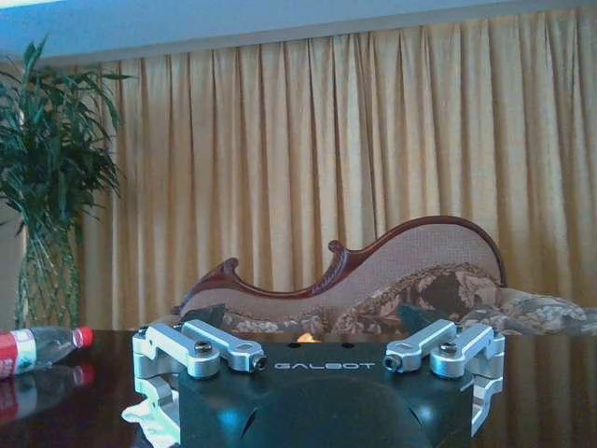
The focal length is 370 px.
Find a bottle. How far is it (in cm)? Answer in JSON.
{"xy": [28, 349], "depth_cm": 54.0}
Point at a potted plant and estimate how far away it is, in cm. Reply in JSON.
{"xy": [57, 162], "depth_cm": 194.0}
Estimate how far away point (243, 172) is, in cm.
254.2
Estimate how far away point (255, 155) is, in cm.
252.6
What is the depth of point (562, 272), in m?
2.170
